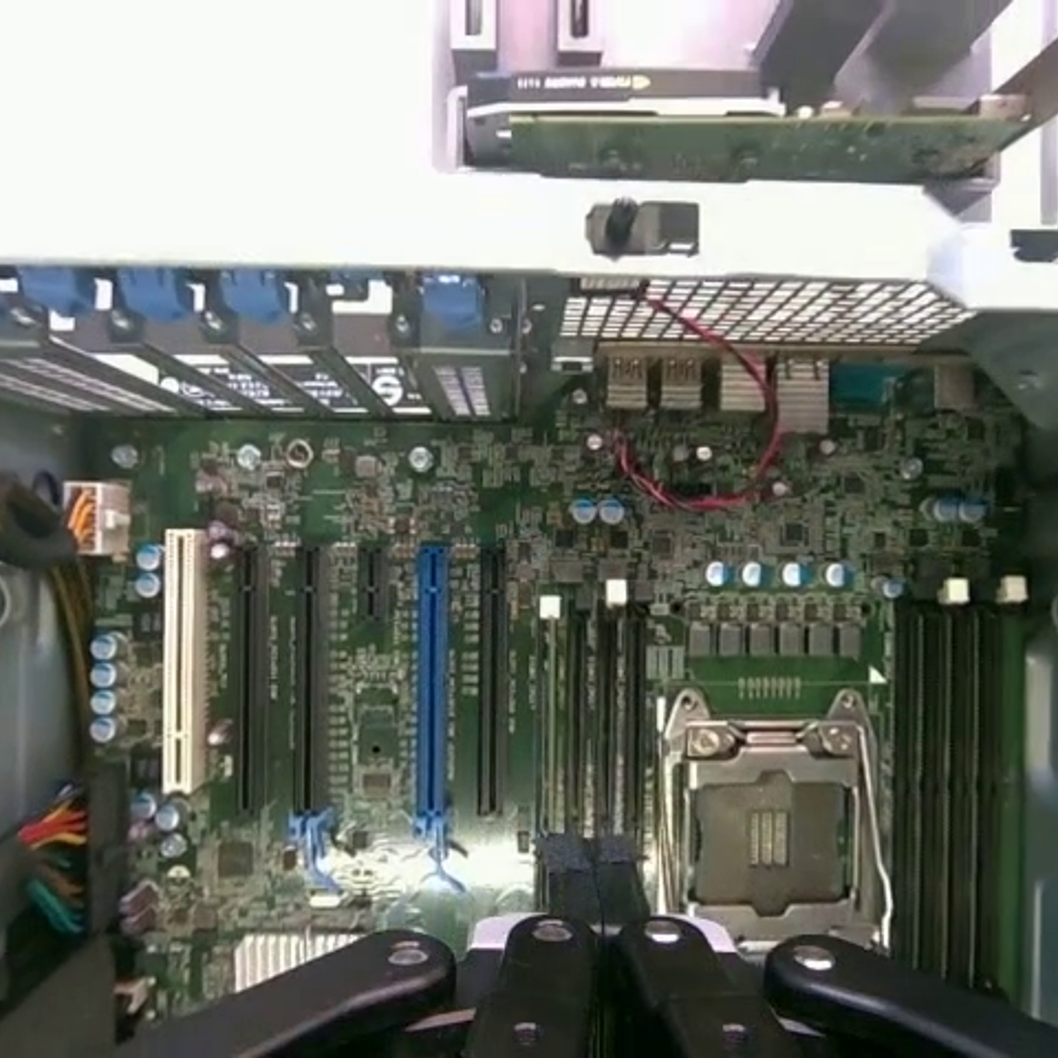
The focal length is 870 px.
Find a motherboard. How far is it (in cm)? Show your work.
Location: (402, 655)
Edges: (90, 719), (989, 676)
Apparent size = sqrt((989 - 90)^2 + (719 - 676)^2) = 900 px
Physical size: about 31.1 cm
Distance = focal length * physical size / apparent size = 870 * 31.1 / 900 = 30.1 cm
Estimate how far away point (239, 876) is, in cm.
29.7
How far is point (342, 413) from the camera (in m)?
0.290
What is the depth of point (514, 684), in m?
0.300
